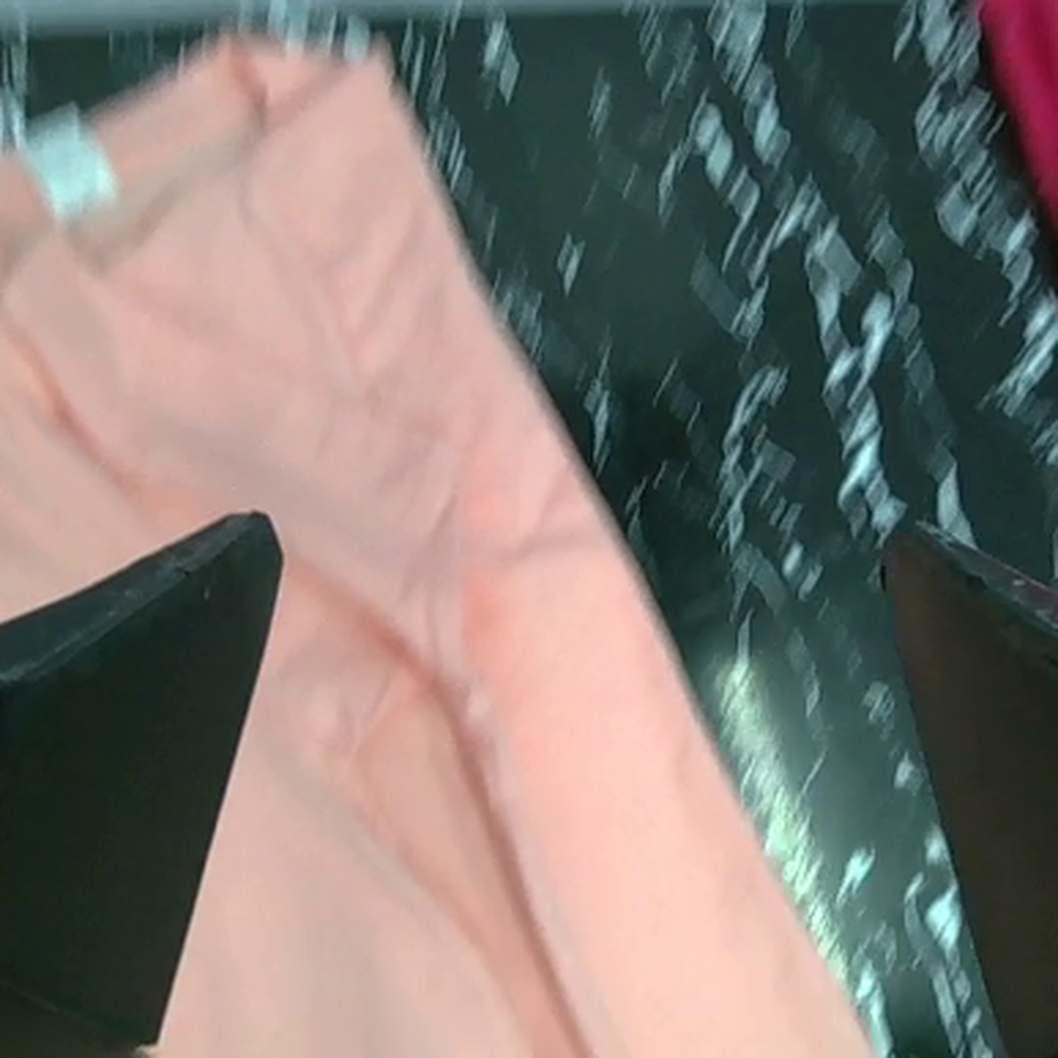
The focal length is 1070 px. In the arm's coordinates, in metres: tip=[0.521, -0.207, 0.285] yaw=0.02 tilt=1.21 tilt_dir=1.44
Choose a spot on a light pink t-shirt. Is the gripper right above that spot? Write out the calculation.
Light pink t-shirt: at (487, 851)
Where the gripper would land: (317, 673)
Error right in the picture ≈ 0.067 m
Error up in the picture ≈ -0.061 m
Picture right, in the arm's axes = (cos(yaw), sin(yaw)) = (cos(0.02), sin(0.02)) = (1.000, 0.020)
Picture up, in the arm's axes = (-sin(yaw), cos(yaw)) = (-0.020, 1.000)
Move = error right * picture right + error up * picture up = 0.067 * (1.000, 0.020) + (-0.061) * (-0.020, 1.000) = (0.068, -0.060) m
Goal = tip + move = (0.521, -0.207) + (0.068, -0.060) = (0.589, -0.267) m
Length of the move = sqrt(0.068^2 + (-0.060)^2) = 0.091 m
Lined up (within 0.02 m)? 0.091 >= 0.02, so no
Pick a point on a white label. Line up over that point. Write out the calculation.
White label: at (69, 162)
Where the gripper would land: (317, 673)
Error right in the picture ≈ -0.107 m
Error up in the picture ≈ 0.180 m
Picture right, in the arm's axes = (cos(yaw), sin(yaw)) = (cos(0.02), sin(0.02)) = (1.000, 0.020)
Picture up, in the arm's axes = (-sin(yaw), cos(yaw)) = (-0.020, 1.000)
Move = error right * picture right + error up * picture up = -0.107 * (1.000, 0.020) + 0.180 * (-0.020, 1.000) = (-0.111, 0.178) m
Goal = tip + move = (0.521, -0.207) + (-0.111, 0.178) = (0.410, -0.029) m
Length of the move = sqrt((-0.111)^2 + 0.178^2) = 0.210 m
Already lined up (within 0.02 m)? 0.210 >= 0.02, so no
